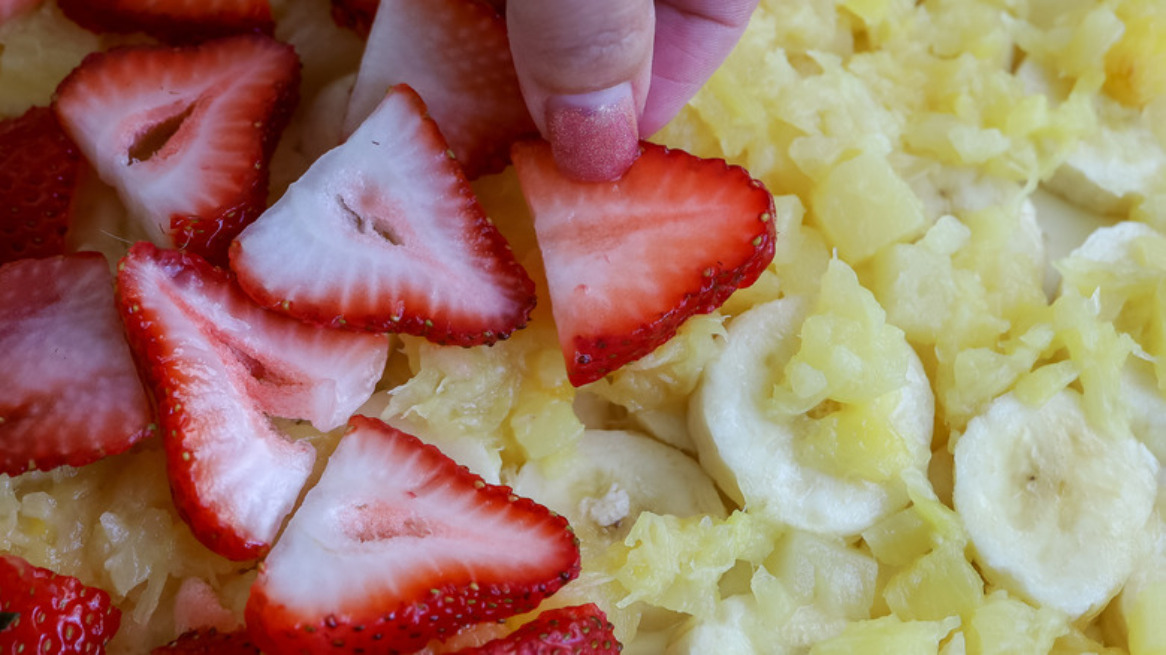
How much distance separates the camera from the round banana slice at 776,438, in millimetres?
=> It's 211 millimetres away.
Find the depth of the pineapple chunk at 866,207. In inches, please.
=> About 8.7 inches from the camera.
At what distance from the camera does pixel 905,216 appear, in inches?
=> Estimated at 8.7 inches.
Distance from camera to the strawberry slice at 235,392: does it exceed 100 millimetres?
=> Yes
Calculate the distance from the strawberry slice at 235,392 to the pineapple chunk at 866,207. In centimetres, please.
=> It comes to 8.8 centimetres.
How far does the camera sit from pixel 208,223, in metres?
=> Maybe 0.206 metres.
